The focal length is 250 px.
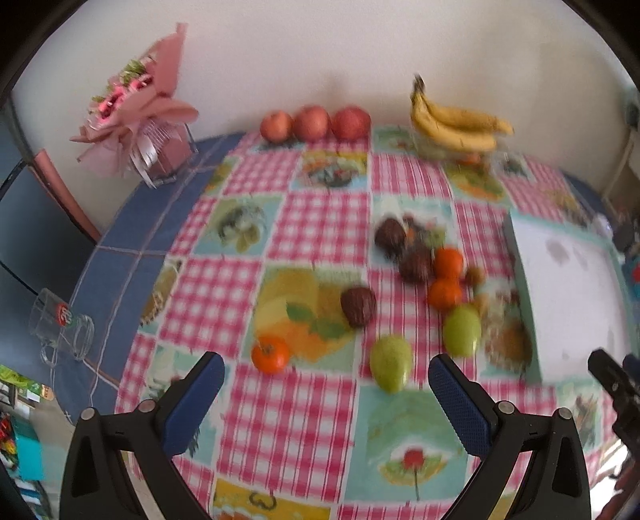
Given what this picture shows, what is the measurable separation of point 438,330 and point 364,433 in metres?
0.123

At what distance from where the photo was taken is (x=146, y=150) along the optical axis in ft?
0.999

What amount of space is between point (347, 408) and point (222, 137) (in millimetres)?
628

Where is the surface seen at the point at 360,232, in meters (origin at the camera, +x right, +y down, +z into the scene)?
(0.044, -0.060, 0.296)

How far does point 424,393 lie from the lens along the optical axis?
0.196 meters

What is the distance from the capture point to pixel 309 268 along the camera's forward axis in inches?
10.91

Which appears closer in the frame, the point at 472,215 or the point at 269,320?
the point at 269,320

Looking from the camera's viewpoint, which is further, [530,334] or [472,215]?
[472,215]

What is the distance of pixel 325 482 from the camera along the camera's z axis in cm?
16.1

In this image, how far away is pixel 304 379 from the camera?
216mm

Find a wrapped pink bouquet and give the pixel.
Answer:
(140, 107)

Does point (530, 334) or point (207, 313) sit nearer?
point (530, 334)

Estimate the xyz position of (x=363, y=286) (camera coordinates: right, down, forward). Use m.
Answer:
(0.037, 0.005, 0.231)

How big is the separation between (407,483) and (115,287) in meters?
0.476

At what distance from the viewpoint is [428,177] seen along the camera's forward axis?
1.088ft

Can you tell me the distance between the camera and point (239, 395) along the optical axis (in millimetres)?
212

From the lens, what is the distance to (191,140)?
0.440 metres

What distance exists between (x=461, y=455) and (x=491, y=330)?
0.439 ft

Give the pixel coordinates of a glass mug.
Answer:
[60, 324]
